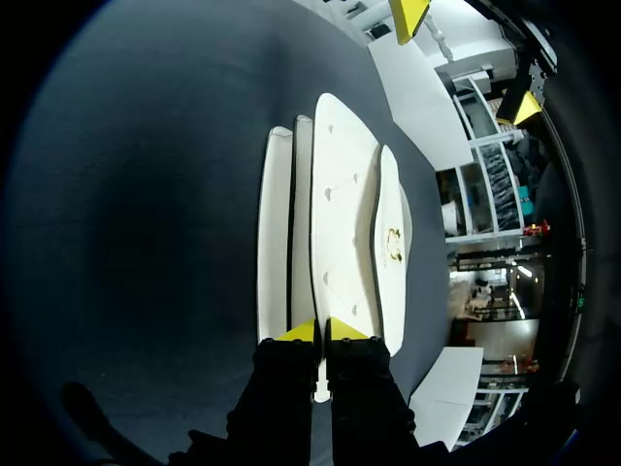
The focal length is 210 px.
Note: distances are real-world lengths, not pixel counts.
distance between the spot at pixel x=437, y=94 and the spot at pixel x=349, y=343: 45.7 centimetres
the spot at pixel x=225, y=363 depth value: 10.9 centimetres
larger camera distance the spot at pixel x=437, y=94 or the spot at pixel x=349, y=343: The spot at pixel x=437, y=94
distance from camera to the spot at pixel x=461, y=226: 212.7 centimetres
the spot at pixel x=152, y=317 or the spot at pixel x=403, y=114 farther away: The spot at pixel x=403, y=114
